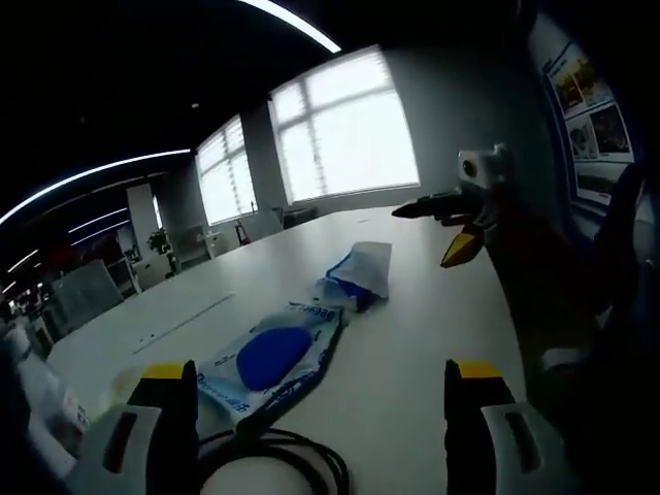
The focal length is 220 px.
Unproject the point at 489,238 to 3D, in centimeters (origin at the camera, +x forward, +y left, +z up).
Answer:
(22.9, -21.7, 3.2)

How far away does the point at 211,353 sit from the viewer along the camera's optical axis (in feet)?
0.945

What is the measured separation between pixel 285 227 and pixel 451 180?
190.2 centimetres

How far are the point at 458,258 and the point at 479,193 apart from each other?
0.351 ft

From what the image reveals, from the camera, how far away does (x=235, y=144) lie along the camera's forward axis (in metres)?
3.313

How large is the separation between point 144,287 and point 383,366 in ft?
10.087

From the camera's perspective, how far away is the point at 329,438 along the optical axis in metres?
0.143

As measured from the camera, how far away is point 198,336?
0.339m

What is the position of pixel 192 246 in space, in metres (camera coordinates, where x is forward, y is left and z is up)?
(2.347, 1.652, 0.192)

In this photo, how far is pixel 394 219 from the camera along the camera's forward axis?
1.092 meters

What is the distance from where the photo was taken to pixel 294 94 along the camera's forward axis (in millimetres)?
2378

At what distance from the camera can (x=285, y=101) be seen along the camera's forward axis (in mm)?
2498

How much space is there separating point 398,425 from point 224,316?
15.02 inches

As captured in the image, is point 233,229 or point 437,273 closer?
point 437,273

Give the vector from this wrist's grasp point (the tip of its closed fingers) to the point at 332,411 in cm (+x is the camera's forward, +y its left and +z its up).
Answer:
(4.8, -0.9, -9.1)

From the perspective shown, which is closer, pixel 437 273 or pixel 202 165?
pixel 437 273

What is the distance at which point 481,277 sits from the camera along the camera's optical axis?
33.5 centimetres

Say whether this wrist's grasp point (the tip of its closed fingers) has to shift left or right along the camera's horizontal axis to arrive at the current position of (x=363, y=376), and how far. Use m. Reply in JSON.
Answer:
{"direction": "right", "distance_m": 0.043}

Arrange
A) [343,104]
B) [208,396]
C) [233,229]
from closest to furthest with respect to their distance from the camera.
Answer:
[208,396]
[343,104]
[233,229]

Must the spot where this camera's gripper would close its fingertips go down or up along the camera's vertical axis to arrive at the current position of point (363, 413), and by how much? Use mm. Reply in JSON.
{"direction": "down", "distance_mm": 87}

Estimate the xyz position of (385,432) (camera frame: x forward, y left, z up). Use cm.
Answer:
(13.8, -5.0, -14.3)

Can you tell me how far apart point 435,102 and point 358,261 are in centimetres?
220.3

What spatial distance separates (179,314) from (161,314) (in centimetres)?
9.2

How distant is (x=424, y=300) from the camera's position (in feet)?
1.059

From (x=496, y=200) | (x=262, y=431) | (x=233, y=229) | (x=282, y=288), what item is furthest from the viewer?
(x=233, y=229)

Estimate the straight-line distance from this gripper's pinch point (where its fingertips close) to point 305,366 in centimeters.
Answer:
12.6
